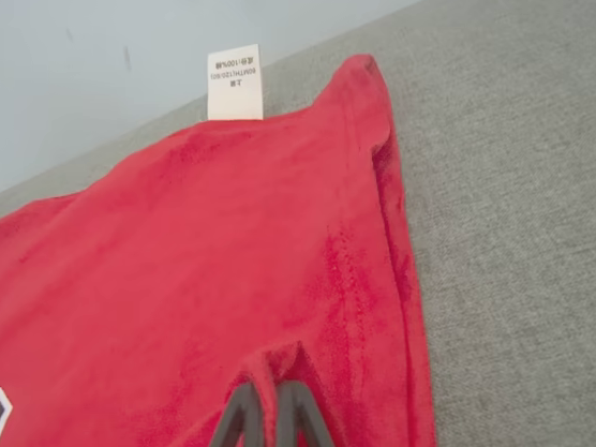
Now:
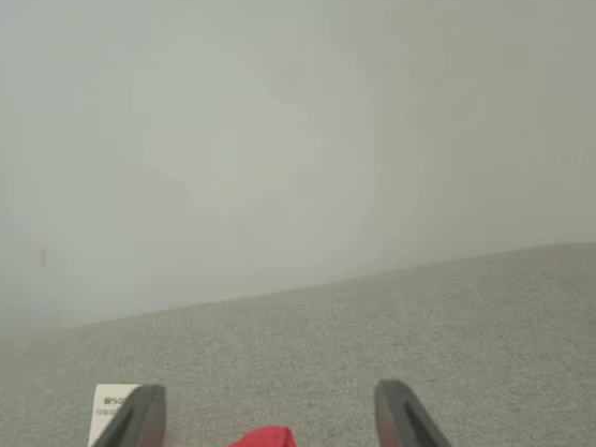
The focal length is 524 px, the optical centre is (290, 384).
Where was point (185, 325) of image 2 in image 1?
[278, 73]
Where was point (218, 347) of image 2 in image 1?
[314, 80]
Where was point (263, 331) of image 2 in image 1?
[361, 52]
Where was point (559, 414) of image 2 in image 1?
out of view
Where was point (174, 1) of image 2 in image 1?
out of view
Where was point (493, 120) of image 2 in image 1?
out of view
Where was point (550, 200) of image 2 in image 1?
out of view
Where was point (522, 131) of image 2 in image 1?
out of view
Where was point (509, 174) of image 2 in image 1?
out of view
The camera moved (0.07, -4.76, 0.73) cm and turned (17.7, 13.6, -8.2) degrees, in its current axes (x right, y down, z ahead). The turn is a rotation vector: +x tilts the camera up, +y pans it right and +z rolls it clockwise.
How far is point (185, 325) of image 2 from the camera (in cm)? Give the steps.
In image 1: (278, 73)
Lens distortion: small
With the camera's turn undone = (278, 73) rotated by (-17.7, -13.6, 8.2) degrees = (189, 252)
Disparity in y = 252 − 325 = -73 px
Pixels from centre = 252 − 384 = -132 px
Depth = (focal length × move down − pixels from centre × move ahead) ÷ disparity = (524 × (-4.76) − (-132) × 0.73) ÷ (-73) = (-2494.24 − (-96.36)) ÷ (-73) = -2397.88 ÷ (-73) = 32.8 cm
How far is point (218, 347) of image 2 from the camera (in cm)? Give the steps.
In image 1: (314, 80)
Lens distortion: small
With the camera's turn undone = (314, 80) rotated by (-17.7, -13.6, 8.2) degrees = (220, 264)
Disparity in y = 264 − 347 = -83 px
Pixels from centre = 264 − 384 = -120 px
Depth = (focal length × move down − pixels from centre × move ahead) ÷ disparity = (524 × (-4.76) − (-120) × 0.73) ÷ (-83) = (-2494.24 − (-87.6)) ÷ (-83) = -2406.64 ÷ (-83) = 29.0 cm
